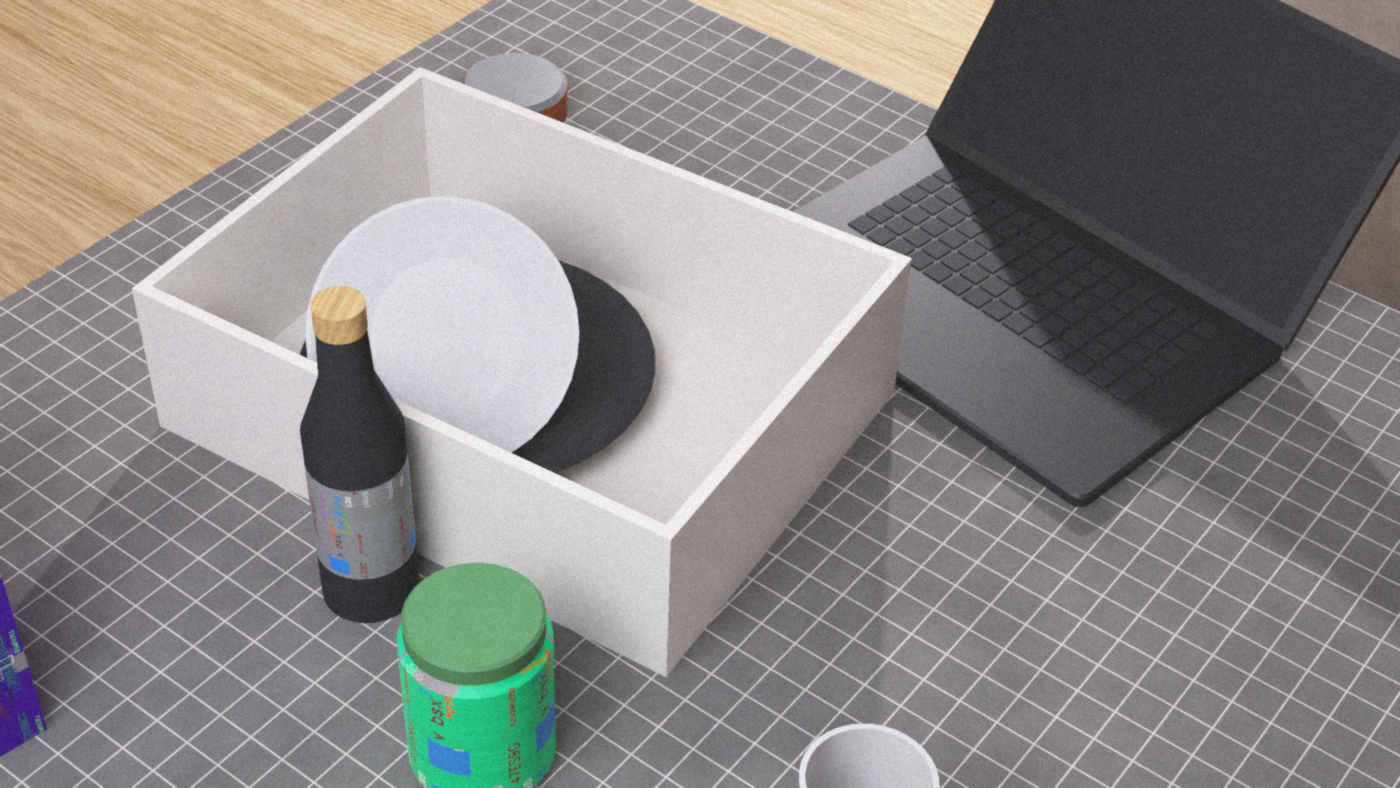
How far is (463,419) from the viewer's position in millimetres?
1331

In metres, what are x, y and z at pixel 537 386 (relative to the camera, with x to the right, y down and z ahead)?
(-0.106, -0.005, 1.322)

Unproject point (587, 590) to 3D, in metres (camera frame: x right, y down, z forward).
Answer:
(-0.067, 0.117, 1.212)

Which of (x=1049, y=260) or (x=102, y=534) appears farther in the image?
(x=1049, y=260)

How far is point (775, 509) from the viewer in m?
1.28

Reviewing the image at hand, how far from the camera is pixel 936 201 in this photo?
1.55 m

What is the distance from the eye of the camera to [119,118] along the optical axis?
8.799 ft

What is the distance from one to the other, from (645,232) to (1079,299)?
319mm

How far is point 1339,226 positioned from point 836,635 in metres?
0.48

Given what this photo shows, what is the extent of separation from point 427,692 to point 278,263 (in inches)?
16.85

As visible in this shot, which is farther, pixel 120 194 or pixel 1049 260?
pixel 120 194

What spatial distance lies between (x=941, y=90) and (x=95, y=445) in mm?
1679

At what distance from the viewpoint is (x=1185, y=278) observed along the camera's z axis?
1.49m

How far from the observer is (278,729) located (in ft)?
3.88

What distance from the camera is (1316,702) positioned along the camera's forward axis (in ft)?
4.01

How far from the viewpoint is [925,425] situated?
139.0 centimetres

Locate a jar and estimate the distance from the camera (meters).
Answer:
[477, 679], 1.071 meters

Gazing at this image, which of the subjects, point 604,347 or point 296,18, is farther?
point 296,18

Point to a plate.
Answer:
(461, 314)
